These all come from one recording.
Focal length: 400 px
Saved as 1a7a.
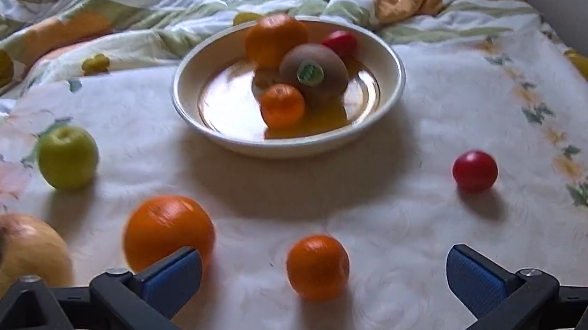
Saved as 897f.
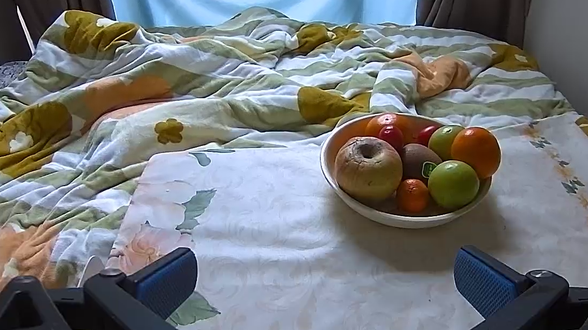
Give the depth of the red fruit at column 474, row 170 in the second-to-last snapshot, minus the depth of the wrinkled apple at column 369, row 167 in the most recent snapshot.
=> -13 centimetres
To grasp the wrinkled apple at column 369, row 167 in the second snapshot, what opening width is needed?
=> around 7 centimetres
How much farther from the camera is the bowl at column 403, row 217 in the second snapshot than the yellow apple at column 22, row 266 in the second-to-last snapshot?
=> 21 centimetres
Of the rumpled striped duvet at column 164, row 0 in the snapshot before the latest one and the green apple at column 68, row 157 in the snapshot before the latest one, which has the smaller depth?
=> the green apple
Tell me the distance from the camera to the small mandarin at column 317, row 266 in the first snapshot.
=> around 21 centimetres
